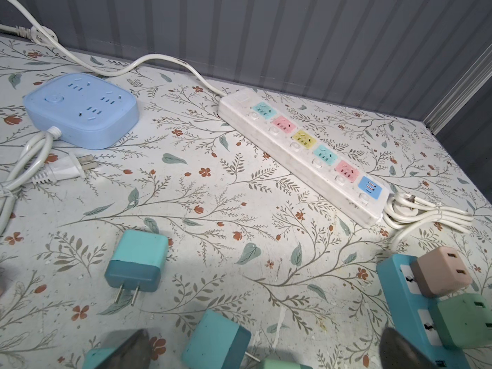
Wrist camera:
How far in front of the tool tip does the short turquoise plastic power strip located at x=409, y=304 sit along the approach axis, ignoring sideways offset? 0.129 meters along the approach axis.
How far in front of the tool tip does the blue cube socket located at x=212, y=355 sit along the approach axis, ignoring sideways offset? 0.055 meters along the approach axis.
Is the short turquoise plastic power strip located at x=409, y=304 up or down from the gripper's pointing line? It's down in the gripper's frame.
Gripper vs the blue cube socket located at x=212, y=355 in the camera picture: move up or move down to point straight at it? Looks like down.
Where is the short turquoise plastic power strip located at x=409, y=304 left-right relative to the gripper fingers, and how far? Estimate: 0.166 meters to the right.
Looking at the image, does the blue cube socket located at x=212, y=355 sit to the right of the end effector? No
